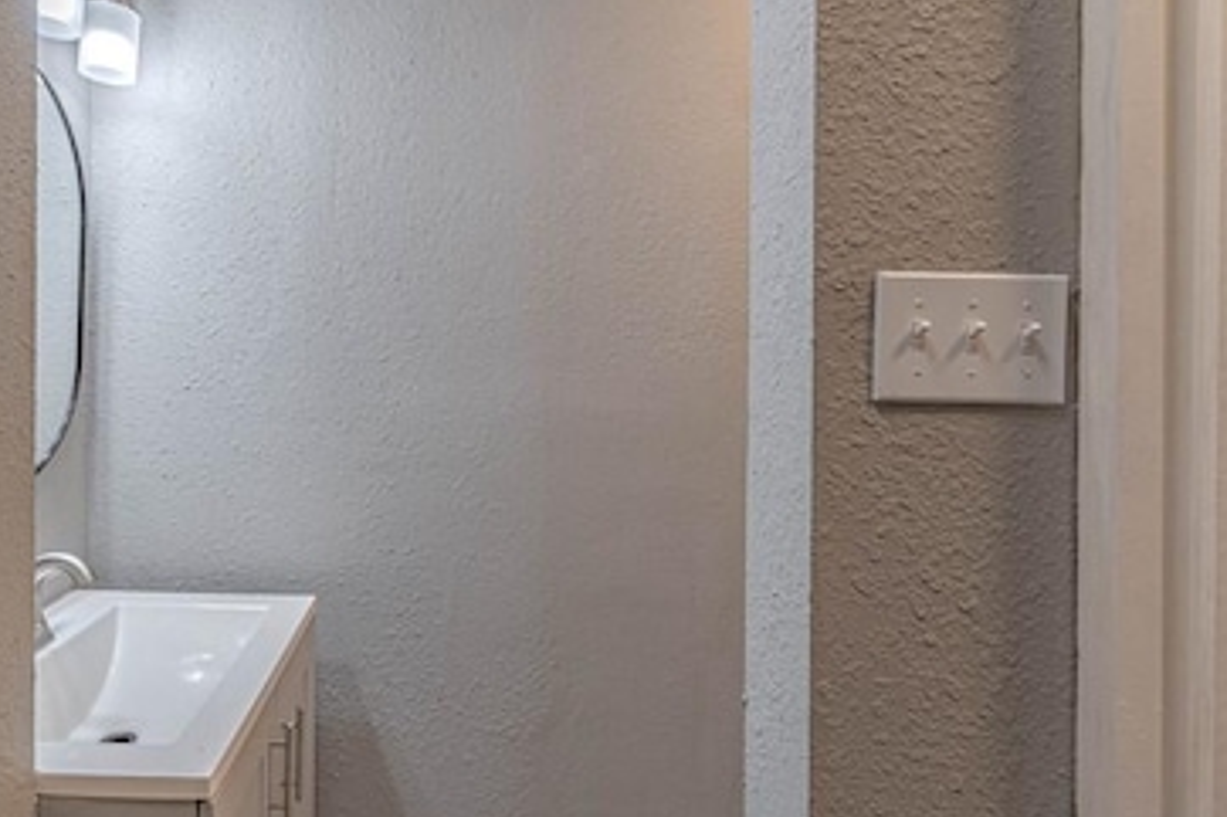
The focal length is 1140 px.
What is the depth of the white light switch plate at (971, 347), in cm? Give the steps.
Edges: (872, 339), (1070, 339)
True size ≈ 16.9 cm
Apparent size = 1070 − 872 = 198 px
Distance from the camera = focal length × true size / apparent size = 1140 × 16.9 / 198 = 97.3 cm
